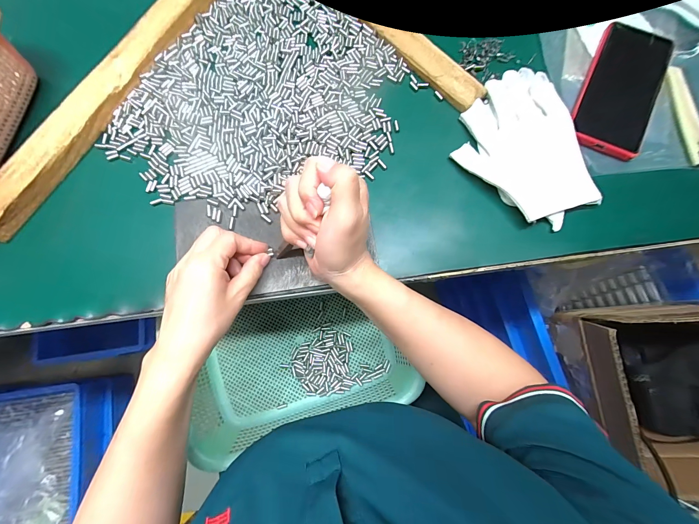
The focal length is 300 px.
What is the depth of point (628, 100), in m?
0.328
